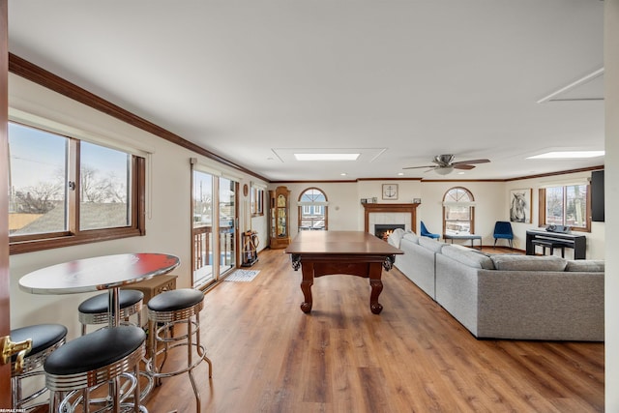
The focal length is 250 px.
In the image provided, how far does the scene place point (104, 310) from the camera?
5.19 ft

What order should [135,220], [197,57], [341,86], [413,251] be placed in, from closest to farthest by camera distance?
[197,57]
[341,86]
[135,220]
[413,251]

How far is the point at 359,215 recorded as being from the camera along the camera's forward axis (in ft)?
25.7

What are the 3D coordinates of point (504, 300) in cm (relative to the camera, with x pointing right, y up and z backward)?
(188, -90, -239)

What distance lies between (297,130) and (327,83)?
1.10 m

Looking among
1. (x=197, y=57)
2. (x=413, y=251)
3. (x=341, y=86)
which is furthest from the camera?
(x=413, y=251)

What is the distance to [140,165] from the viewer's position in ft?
8.52

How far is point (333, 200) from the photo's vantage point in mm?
8172

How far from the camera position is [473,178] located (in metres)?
7.64

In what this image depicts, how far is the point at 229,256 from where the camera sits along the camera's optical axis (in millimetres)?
5250

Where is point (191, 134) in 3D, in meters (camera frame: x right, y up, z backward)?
(-1.43, 0.87, -3.03)

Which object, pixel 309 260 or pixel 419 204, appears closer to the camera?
pixel 309 260

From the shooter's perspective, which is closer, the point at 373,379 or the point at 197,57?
the point at 197,57

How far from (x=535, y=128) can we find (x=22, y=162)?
4.57 m

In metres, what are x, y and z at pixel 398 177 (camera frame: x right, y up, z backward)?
(2.67, 0.87, -7.40)

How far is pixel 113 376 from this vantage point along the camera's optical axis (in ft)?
3.45

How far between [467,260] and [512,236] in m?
6.77

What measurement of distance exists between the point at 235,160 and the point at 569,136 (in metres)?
4.89

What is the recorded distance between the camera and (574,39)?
1293 millimetres

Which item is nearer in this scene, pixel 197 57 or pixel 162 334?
pixel 197 57

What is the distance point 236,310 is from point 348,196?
18.9 ft

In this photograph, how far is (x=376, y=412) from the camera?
5.17ft

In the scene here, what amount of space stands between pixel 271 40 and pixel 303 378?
2.26 meters
